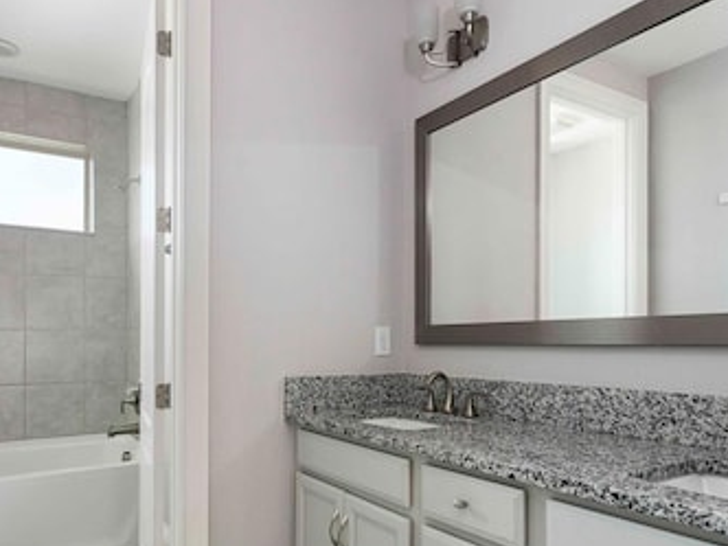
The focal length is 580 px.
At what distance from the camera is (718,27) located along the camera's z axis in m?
1.50

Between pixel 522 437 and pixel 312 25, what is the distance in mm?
1638

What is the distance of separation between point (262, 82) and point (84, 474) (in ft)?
6.68

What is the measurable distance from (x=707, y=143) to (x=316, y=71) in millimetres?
1327

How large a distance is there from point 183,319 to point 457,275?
98 cm

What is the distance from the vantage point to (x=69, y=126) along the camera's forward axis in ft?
12.3

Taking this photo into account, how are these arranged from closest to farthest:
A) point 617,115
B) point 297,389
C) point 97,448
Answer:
point 617,115 → point 297,389 → point 97,448

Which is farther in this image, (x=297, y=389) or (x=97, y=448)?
(x=97, y=448)

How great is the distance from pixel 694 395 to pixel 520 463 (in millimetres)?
549

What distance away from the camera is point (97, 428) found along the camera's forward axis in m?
3.58

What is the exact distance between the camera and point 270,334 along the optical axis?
2.02 metres

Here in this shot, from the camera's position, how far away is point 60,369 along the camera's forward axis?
11.5 ft

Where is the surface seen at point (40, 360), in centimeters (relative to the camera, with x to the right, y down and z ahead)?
(-197, 54, 345)

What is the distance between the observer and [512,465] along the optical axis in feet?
3.85

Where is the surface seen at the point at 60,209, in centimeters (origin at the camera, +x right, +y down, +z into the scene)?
(-192, -38, 370)

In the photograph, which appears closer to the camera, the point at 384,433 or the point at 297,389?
the point at 384,433

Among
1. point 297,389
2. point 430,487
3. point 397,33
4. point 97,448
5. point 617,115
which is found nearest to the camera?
point 430,487

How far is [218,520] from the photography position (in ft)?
6.07

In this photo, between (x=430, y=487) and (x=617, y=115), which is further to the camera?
(x=617, y=115)

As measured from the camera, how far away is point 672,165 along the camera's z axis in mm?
1563

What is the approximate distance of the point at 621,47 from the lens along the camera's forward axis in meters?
1.69

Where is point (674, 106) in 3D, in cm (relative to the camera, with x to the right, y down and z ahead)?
(79, -41, 158)

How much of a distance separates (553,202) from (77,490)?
2.50 metres
